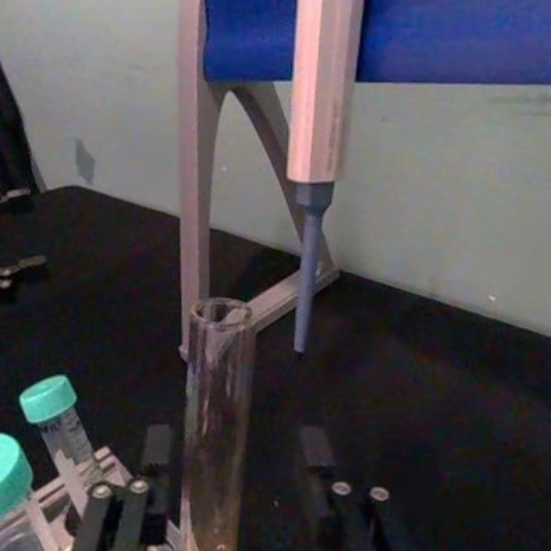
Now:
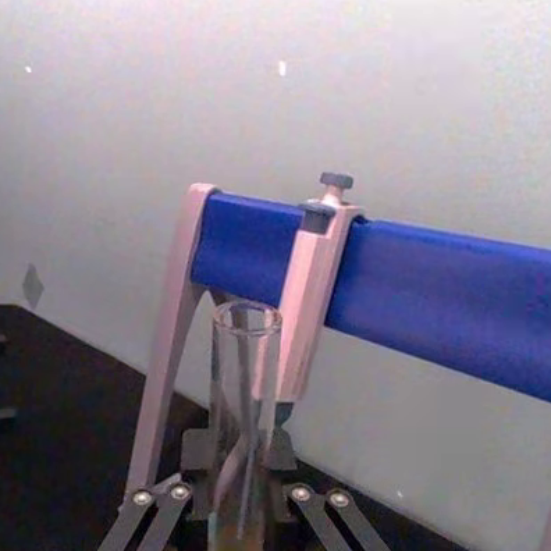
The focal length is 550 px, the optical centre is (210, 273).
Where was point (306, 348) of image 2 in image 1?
[336, 108]
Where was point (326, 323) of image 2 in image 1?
[358, 78]
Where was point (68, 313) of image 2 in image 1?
[122, 181]
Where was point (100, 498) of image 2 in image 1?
[162, 343]
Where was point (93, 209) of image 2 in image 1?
[119, 57]
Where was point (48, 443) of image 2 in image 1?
[108, 300]
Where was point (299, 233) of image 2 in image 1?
out of view
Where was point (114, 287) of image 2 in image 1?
[157, 139]
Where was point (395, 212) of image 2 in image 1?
out of view
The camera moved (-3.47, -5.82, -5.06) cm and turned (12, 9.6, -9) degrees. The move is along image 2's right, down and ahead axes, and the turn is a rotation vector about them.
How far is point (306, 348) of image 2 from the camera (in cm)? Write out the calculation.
Match in image 1: (336, 108)
Lens distortion: small
Without the rotation = (336, 108) rotated by (-12, -9.6, 9) degrees = (253, 243)
Disparity in y = 243 - 348 = -105 px
Pixels from centre = 243 - 273 = -30 px
Depth = (focal length * move down - pixels from centre * move ahead) / disparity = (550 * (-5.82) - (-30) * (-5.06)) / (-105) = (-3201 - 151.8) / (-105) = -3352.8 / (-105) = 31.9 cm
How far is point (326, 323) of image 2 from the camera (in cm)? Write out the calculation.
Match in image 1: (358, 78)
Lens distortion: small
Without the rotation = (358, 78) rotated by (-12, -9.6, 9) degrees = (276, 221)
Disparity in y = 221 - 323 = -102 px
Pixels from centre = 221 - 273 = -52 px
Depth = (focal length * move down - pixels from centre * move ahead) / disparity = (550 * (-5.82) - (-52) * (-5.06)) / (-102) = (-3201 - 263.12) / (-102) = -3464.12 / (-102) = 34.0 cm
